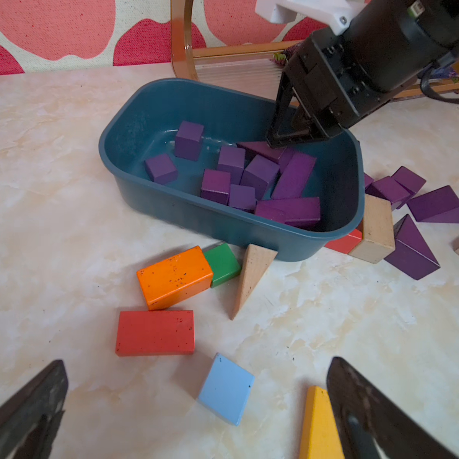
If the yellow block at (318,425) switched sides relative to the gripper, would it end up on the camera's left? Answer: yes
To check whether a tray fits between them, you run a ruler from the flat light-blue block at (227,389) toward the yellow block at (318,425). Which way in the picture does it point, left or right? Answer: right
